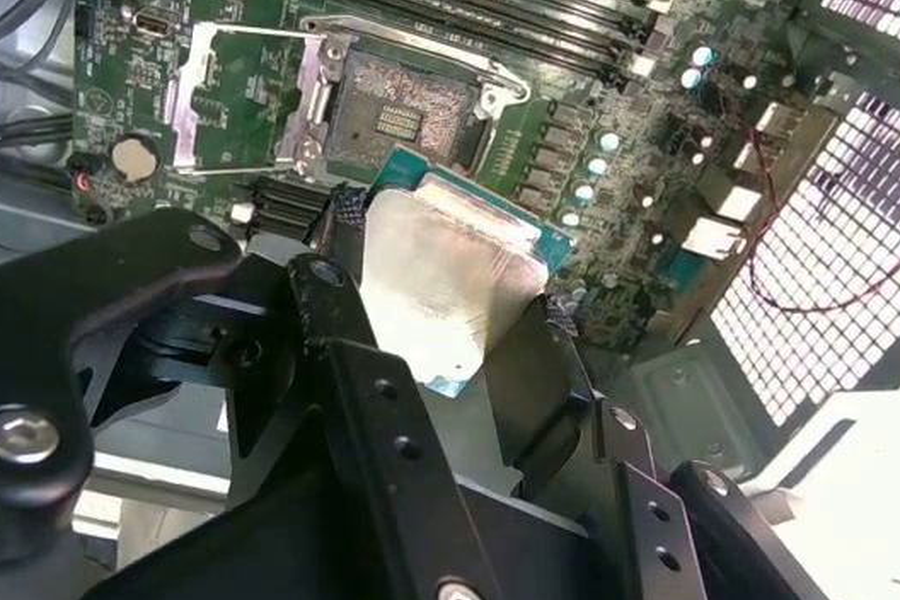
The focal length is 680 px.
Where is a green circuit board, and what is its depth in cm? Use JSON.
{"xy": [595, 5], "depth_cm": 27.2}
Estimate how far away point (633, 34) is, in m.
0.276
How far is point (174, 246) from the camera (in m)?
0.097
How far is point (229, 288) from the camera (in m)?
0.103
